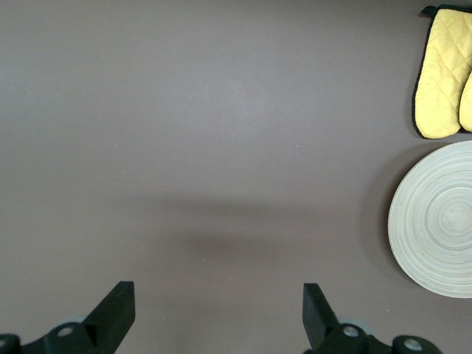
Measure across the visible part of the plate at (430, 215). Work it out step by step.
Physical size ≈ 26.3 cm
Opposite edges: (429, 154), (429, 289)
Size in pixels = 289 - 154 = 135 px
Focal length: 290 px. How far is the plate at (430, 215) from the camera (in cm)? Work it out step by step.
Depth = focal length × physical size / size in pixels = 290 × 26.3 / 135 = 56.5 cm
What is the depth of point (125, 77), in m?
0.52
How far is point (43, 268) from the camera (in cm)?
57.0
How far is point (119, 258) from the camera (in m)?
0.57
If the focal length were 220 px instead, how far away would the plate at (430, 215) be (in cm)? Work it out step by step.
Depth = focal length × physical size / size in pixels = 220 × 26.3 / 135 = 42.9 cm
